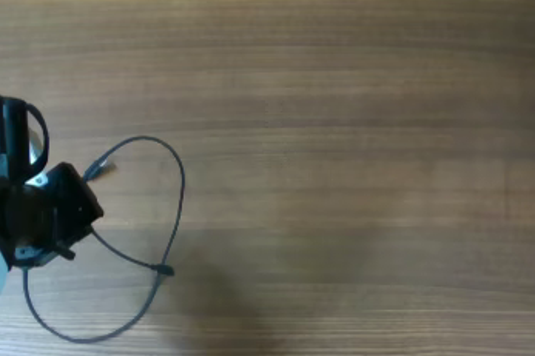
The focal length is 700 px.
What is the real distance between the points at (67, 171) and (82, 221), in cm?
5.0
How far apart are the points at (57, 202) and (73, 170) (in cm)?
4.0
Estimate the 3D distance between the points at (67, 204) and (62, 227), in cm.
2.6
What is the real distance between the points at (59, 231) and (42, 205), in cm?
4.5
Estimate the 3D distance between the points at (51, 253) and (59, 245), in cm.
1.4
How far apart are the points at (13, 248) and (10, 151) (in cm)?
9.4
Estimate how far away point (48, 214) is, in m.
0.645
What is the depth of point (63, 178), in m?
0.689
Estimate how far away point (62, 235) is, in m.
0.687
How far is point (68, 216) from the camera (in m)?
0.686
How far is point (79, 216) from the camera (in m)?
0.688
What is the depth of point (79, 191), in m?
0.687
